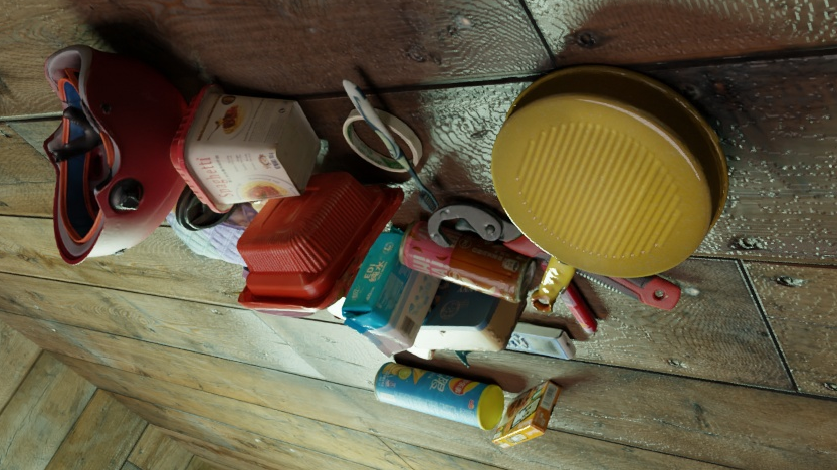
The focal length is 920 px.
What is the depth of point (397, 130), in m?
0.939
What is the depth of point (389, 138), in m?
0.911
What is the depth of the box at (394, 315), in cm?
126.5
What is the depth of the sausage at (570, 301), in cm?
104.3
